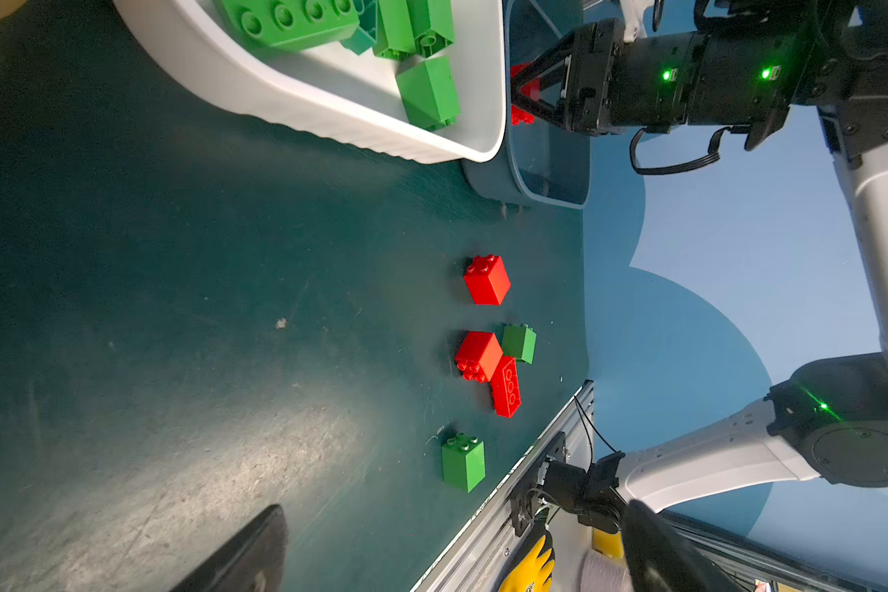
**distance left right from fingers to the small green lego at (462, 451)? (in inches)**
0.5 inches right.

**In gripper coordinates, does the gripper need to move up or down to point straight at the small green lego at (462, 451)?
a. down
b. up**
a. down

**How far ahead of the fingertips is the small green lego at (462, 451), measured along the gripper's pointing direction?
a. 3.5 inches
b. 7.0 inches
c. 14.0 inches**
b. 7.0 inches

